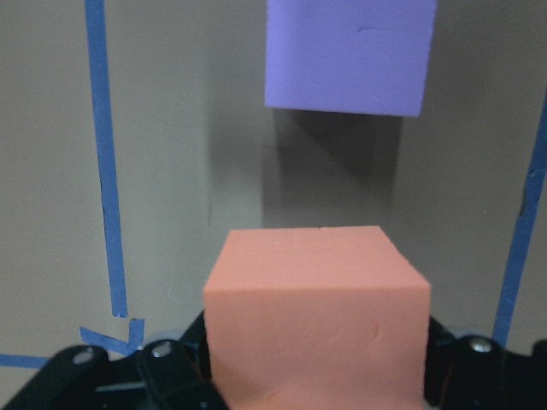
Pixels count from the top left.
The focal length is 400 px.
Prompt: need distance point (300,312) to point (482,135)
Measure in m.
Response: 0.160m.

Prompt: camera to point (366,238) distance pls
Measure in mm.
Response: 156mm.

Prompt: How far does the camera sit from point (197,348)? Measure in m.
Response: 0.117m.

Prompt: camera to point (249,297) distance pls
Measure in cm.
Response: 11.2cm.

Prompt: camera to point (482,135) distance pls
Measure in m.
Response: 0.214m.

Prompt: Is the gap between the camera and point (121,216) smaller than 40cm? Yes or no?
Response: Yes.

